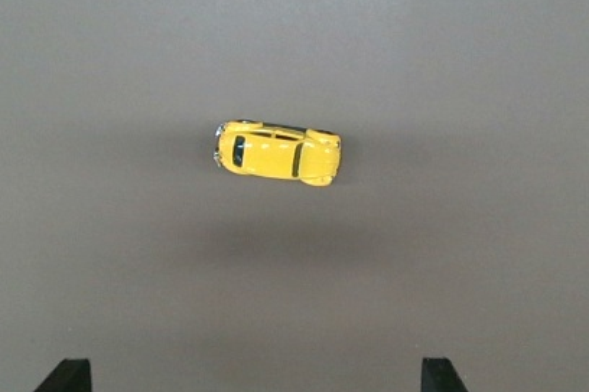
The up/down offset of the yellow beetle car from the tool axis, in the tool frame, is 4.4 centimetres up.
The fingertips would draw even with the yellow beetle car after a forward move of 30.4 centimetres.
